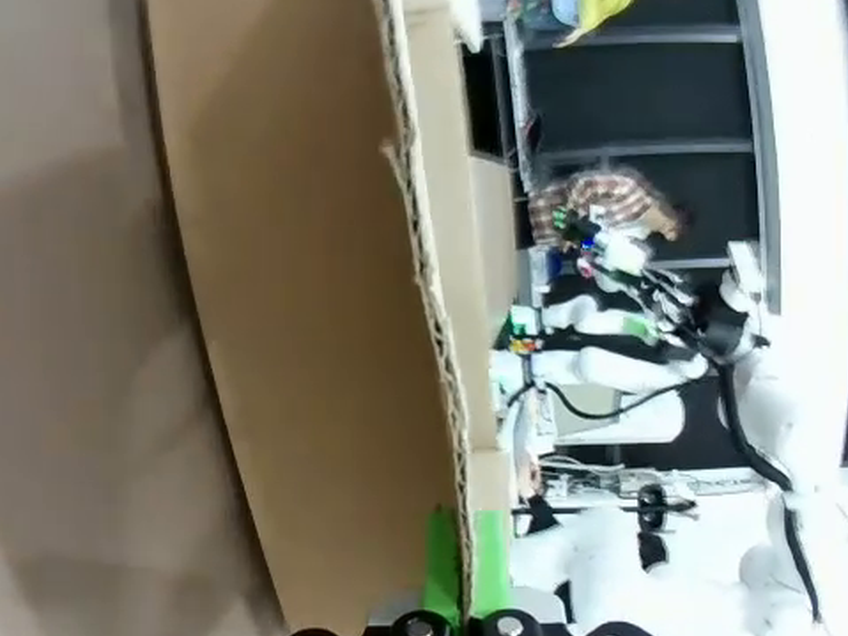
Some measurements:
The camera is 15.9 cm above the table.
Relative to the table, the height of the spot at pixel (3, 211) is 0.0 cm.
